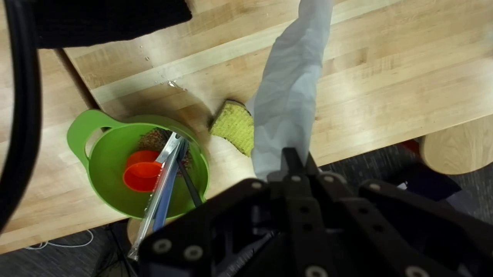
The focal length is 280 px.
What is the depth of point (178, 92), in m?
0.479
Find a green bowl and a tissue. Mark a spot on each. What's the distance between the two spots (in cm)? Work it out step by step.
Green bowl: pixel (105, 169), depth ~ 47.5 cm
Tissue: pixel (287, 92), depth ~ 16.8 cm
Offset across the image ~ 27.3 cm
Depth offset = 47.5 - 16.8 = 30.7 cm
Distance = sqrt(offset across the image**2 + depth offset**2) = sqrt(27.3**2 + 30.7**2) = 41.1 cm
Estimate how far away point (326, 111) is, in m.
0.511
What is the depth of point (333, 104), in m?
0.505
